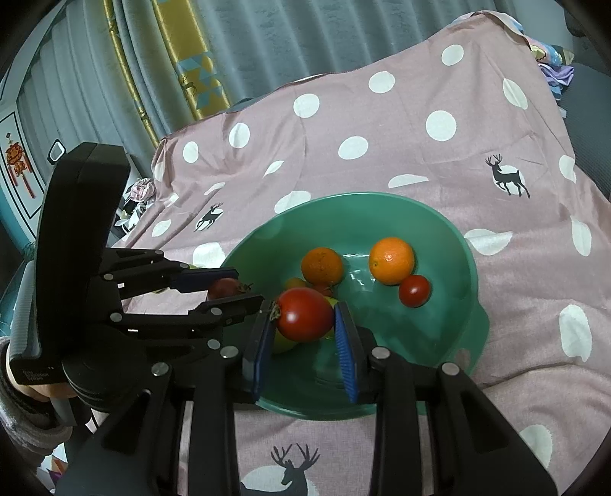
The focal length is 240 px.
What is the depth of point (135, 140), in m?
1.01
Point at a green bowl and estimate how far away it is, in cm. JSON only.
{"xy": [304, 386], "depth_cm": 16.4}
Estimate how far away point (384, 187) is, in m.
0.36
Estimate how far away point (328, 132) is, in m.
0.51
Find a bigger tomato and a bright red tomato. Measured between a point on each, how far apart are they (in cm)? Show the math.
Bigger tomato: pixel (306, 316), depth ~ 10.2 cm
Bright red tomato: pixel (414, 290), depth ~ 18.8 cm
Gap in the image plane ~ 9.5 cm
Depth gap = 18.8 - 10.2 = 8.6 cm
Straight-line distance = sqrt(gap in the image plane**2 + depth gap**2) = sqrt(9.5**2 + 8.6**2) = 12.8 cm
